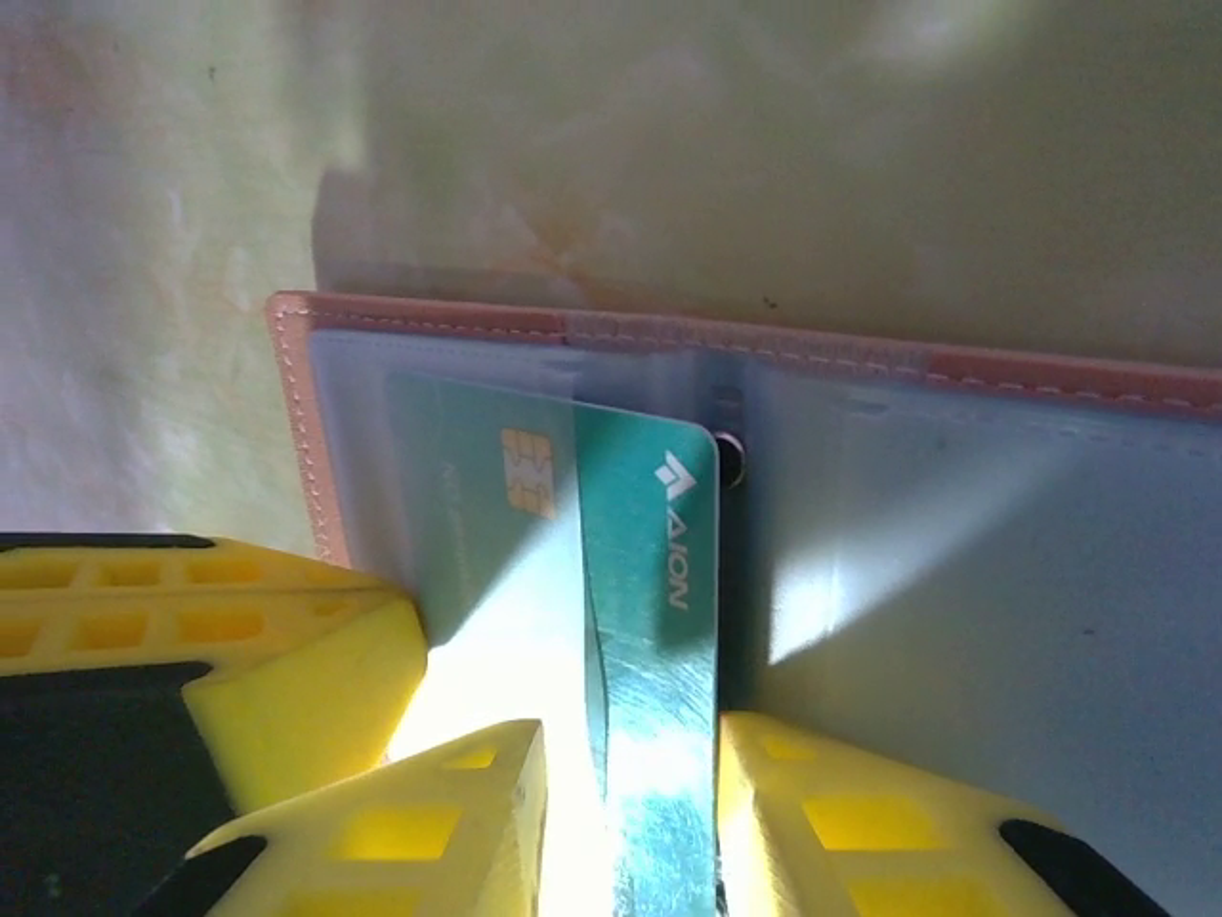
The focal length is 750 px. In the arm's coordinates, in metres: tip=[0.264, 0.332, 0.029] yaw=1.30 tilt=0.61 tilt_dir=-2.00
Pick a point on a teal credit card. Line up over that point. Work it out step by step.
Teal credit card: pixel (659, 574)
Spot straight below the gripper: (648, 732)
Gap right in the image ≈ 0.003 m
Gap up in the image ≈ 0.025 m
Image right, in the arm's axes = (cos(yaw), sin(yaw)) = (cos(1.30), sin(1.30)) = (0.267, 0.964)
Image up, in the arm's axes = (-sin(yaw), cos(yaw)) = (-0.964, 0.267)
Move = gap right · image right + gap up · image up = 0.003 · (0.267, 0.964) + 0.025 · (-0.964, 0.267) = (-0.023, 0.010) m
New position = tip + move = (0.264, 0.332) + (-0.023, 0.010) = (0.241, 0.342) m
Distance to move = √((-0.023)² + 0.010²) = 0.025 m
Lined up to begin with (within 0.02 m)? 0.025 ≥ 0.02, so no
